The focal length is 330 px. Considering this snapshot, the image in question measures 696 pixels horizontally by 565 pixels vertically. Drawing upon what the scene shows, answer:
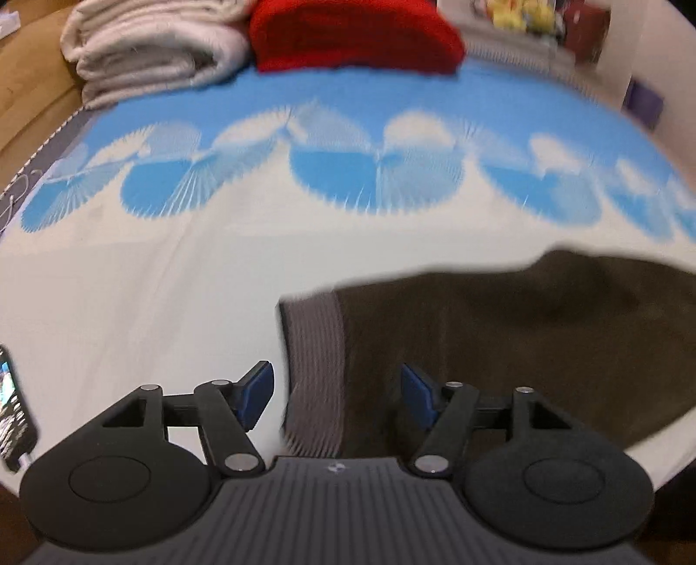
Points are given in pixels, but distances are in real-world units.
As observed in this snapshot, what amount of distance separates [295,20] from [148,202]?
56.6 centimetres

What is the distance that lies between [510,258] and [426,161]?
0.21 m

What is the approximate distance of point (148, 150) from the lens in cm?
48.3

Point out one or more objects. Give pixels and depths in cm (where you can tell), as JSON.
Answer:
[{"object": "dark brown corduroy pants", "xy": [513, 343], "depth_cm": 27.0}, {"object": "phone", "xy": [13, 412]}, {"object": "bed sheet", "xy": [152, 304], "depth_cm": 30.0}, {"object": "grey striped waistband", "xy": [311, 360]}]

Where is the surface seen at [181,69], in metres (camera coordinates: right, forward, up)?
(-0.405, 0.611, 0.566)

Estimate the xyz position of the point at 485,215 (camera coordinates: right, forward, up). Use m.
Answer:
(0.195, 0.394, 0.100)

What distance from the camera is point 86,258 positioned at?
1.101ft

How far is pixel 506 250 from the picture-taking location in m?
0.36

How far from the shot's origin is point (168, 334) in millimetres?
281

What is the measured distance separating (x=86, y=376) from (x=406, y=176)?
1.551ft

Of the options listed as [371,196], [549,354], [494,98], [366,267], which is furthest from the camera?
[494,98]

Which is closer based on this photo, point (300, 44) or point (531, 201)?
point (531, 201)

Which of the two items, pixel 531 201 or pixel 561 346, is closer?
pixel 561 346

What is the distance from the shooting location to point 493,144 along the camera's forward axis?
516 mm

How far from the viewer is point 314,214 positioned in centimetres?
38.1

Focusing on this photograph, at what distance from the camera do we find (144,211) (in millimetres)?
384

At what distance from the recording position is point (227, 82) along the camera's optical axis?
26.45 inches

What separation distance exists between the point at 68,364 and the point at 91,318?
0.199 feet
